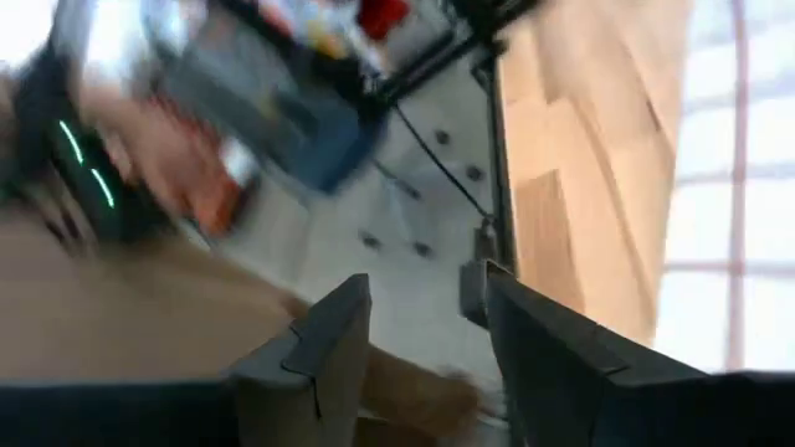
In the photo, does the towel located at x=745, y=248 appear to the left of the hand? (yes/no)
no
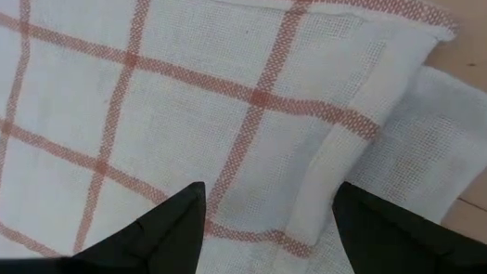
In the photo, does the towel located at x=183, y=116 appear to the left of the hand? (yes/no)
yes
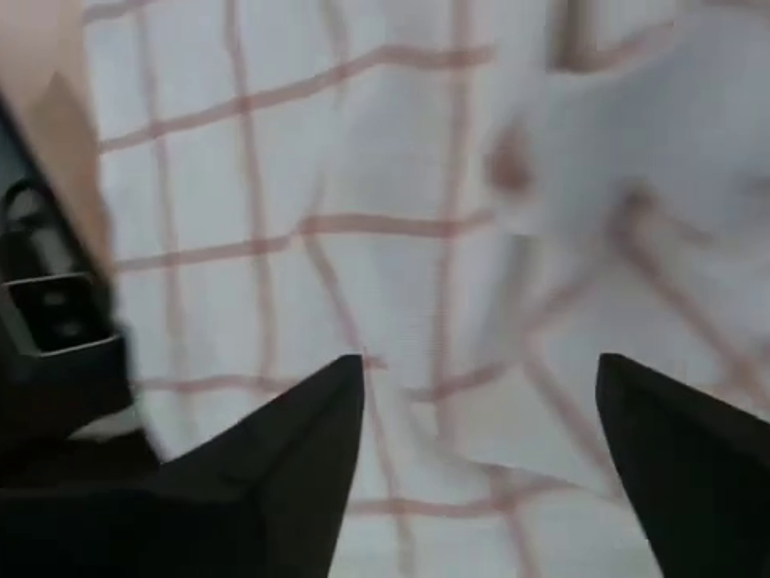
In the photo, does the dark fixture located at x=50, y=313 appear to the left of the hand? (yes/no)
yes
